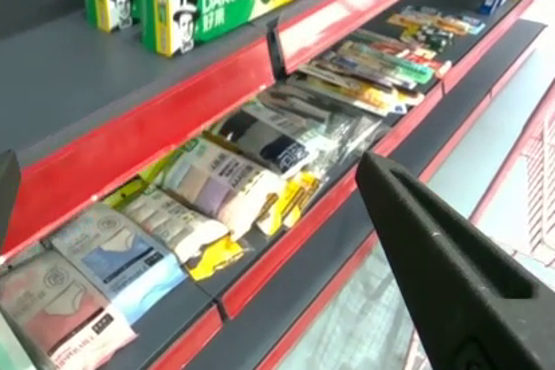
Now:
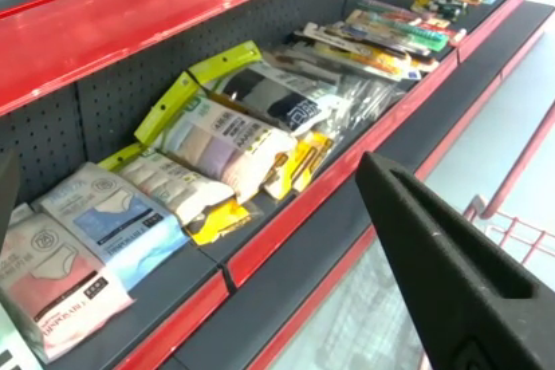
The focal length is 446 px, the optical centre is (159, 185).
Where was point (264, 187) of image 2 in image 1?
[257, 223]
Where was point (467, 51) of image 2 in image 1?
[451, 83]
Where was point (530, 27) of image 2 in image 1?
[520, 46]
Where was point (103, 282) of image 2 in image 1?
[109, 318]
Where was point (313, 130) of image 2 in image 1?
[301, 171]
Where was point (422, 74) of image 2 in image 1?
[408, 107]
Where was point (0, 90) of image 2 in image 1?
[37, 220]
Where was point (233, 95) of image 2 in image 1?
[229, 136]
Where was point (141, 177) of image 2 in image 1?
[143, 215]
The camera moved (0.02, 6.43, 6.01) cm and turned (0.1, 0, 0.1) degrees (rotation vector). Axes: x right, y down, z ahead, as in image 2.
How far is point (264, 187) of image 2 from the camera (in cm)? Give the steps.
Match in image 1: (257, 223)
Lens distortion: small
Corrected for the turn = (257, 223) rotated by (-0.1, 0, -0.1) degrees = (257, 224)
Disparity in y = 224 - 187 = 37 px
Pixels from centre = 224 - 185 = 39 px
Depth = (focal length * move down - pixels from centre * move ahead) / disparity = (446 * 6.43 - 39 * 6.01) / 37 = (2867.78 - 234.39) / 37 = 2633.39 / 37 = 71.2 cm
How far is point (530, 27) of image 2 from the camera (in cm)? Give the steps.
Match in image 1: (520, 46)
Lens distortion: small
Corrected for the turn = (520, 46) rotated by (-0.1, 0, -0.1) degrees = (520, 46)
Disparity in y = 46 - 27 = 19 px
Pixels from centre = 46 - 185 = -139 px
Depth = (focal length * move down - pixels from centre * move ahead) / disparity = (446 * 6.43 - (-139) * 6.01) / 19 = (2867.78 - (-835.39)) / 19 = 3703.17 / 19 = 194.9 cm
